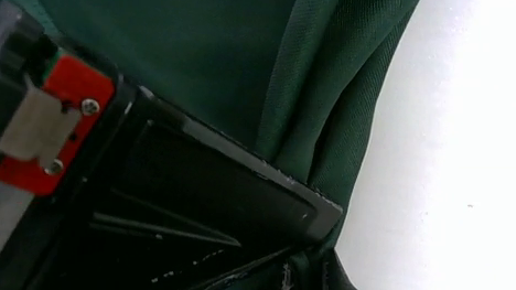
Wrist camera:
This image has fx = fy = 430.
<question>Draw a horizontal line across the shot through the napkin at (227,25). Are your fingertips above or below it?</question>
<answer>below</answer>
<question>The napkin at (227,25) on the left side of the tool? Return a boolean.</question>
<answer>true</answer>
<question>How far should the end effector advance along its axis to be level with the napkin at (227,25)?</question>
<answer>2 in</answer>
